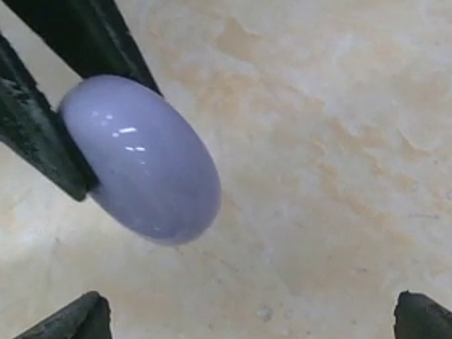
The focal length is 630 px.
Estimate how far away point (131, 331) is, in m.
0.386
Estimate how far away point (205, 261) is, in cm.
40.0
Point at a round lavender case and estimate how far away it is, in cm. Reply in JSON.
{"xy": [156, 174], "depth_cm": 14.8}
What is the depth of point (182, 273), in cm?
39.8
